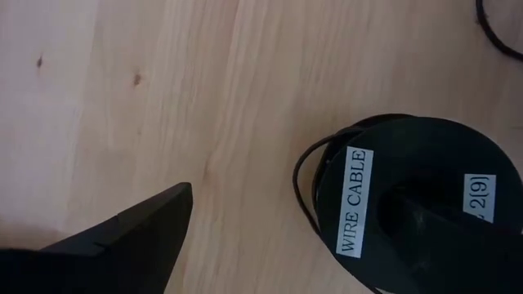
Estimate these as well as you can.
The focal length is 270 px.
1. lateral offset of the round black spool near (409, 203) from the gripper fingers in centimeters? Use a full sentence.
Measured left/right from the fingertips, the round black spool near (409, 203) sits 3.8 cm to the right.
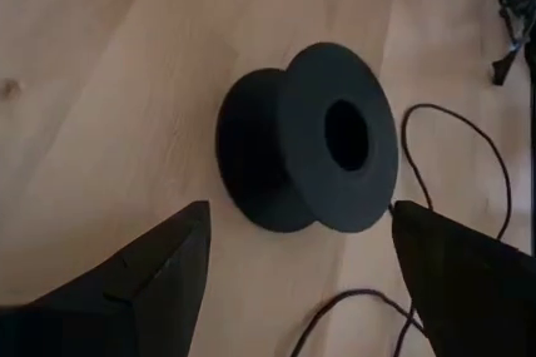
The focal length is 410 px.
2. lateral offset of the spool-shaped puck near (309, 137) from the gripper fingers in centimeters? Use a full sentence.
Measured left/right from the fingertips, the spool-shaped puck near (309, 137) sits 0.4 cm to the right.
